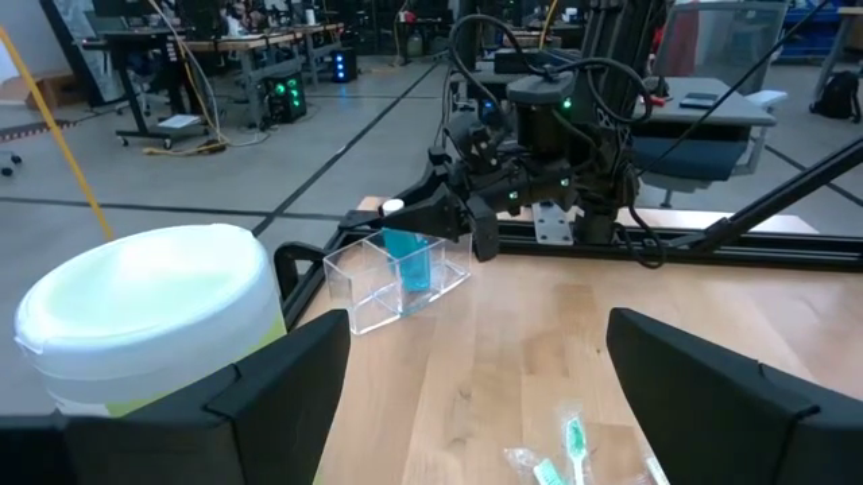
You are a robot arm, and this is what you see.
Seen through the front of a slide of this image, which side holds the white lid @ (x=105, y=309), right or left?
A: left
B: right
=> A
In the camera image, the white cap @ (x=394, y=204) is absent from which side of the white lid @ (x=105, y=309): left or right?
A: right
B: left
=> B
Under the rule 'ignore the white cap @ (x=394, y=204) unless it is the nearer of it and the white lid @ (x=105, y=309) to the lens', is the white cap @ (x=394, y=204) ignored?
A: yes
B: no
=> A
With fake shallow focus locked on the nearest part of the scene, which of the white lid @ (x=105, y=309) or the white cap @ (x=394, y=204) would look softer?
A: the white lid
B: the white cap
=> B
